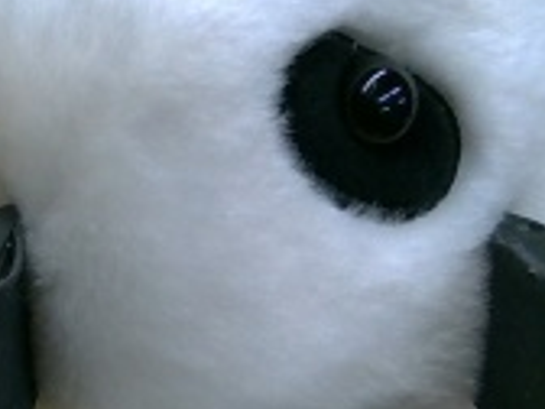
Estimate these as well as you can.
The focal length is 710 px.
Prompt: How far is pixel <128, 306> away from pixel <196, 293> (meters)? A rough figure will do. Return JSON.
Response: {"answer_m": 0.01}

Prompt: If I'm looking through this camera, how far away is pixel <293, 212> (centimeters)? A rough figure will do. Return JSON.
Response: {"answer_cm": 9}

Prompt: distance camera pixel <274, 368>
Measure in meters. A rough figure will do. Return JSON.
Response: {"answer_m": 0.09}

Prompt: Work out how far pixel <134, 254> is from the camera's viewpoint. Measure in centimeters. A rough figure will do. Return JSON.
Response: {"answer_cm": 9}

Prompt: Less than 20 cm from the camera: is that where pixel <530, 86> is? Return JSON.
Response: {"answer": true}

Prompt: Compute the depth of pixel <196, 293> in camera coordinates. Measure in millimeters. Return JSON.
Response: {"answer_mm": 92}

